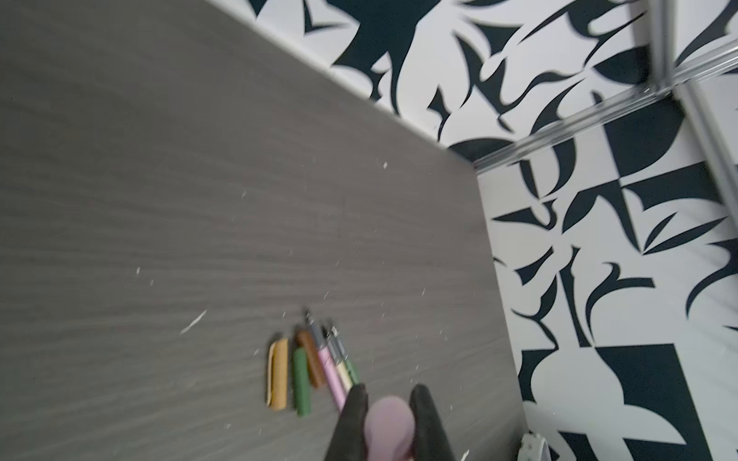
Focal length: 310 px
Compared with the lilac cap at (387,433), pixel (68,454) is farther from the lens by 13 cm.
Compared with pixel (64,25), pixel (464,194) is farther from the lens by 48 cm.
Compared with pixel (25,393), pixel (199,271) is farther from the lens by 8 cm.
